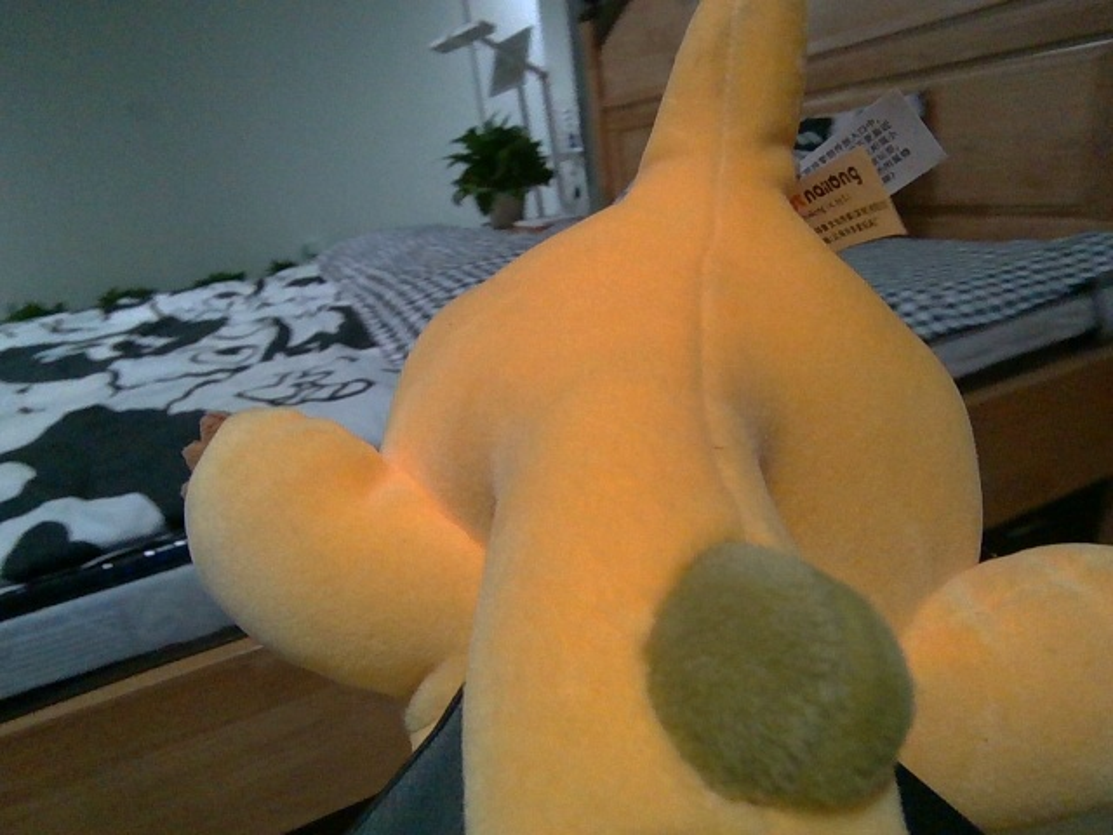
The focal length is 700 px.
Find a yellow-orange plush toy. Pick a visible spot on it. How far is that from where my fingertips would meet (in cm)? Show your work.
Where the fingertips would meet: pixel (611, 580), depth ≈ 10.0 cm
Yellow-orange plush toy: pixel (689, 644), depth ≈ 6.5 cm
Ahead = object depth - fingertip depth = 6.5 - 10.0 = -3.5 cm
Right of the fingertips ≈ 0.5 cm
Down from the fingertips ≈ -0.2 cm
Distance = √(ahead² + right² + down²) = √((-3.5)² + 0.5² + (-0.2)²) = 3.5 cm
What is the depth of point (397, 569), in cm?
11.7
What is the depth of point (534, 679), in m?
0.067
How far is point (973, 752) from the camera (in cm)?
10.7
